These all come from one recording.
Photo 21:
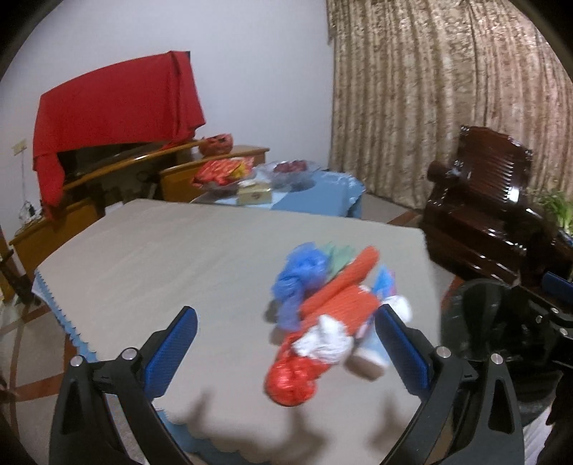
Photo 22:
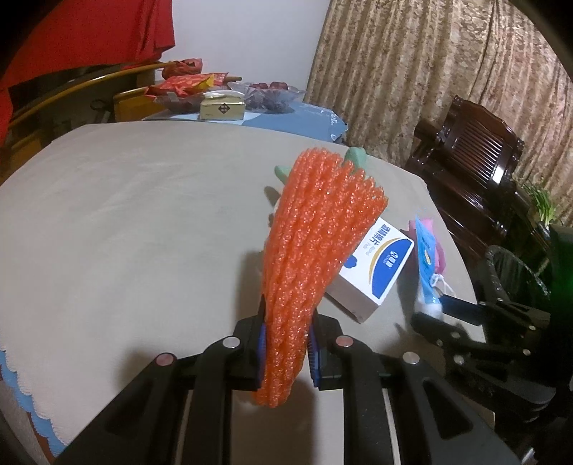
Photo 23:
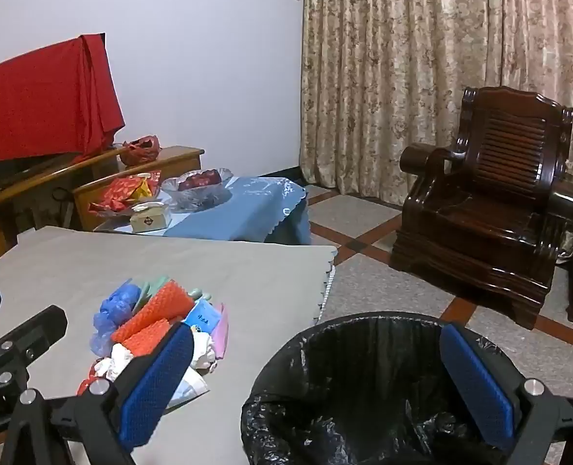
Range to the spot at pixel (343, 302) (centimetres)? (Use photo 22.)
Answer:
17.3 centimeters
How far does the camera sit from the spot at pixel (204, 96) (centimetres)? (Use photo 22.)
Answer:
46.3 centimeters
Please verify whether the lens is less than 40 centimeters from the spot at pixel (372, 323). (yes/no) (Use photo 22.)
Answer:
yes
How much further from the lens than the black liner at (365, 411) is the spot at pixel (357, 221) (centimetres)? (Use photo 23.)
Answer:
160.7 centimeters
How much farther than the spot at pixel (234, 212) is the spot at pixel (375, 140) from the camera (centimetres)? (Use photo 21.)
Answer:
132.1 centimeters
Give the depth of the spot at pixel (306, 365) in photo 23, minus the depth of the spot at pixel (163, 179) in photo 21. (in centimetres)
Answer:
-79.6 centimeters
